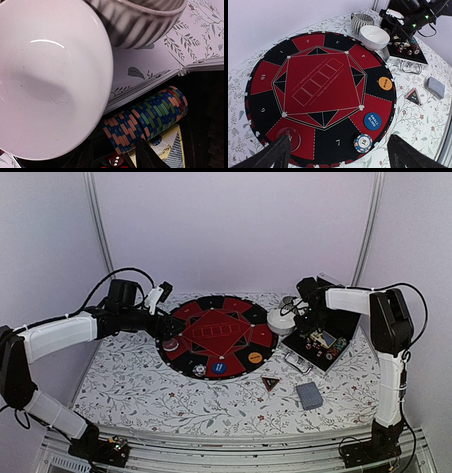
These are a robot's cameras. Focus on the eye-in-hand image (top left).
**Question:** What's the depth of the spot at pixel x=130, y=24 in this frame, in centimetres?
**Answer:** Somewhere near 6.7 cm.

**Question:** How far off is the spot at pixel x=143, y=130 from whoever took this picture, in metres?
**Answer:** Depth: 0.094 m.

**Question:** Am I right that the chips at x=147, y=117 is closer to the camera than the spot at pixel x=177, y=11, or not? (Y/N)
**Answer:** N

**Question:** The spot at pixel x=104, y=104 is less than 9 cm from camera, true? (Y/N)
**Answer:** Y

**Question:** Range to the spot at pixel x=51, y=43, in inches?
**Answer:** Looks like 4.0 in.

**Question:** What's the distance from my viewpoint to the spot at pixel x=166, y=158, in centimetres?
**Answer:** Depth: 11.4 cm.

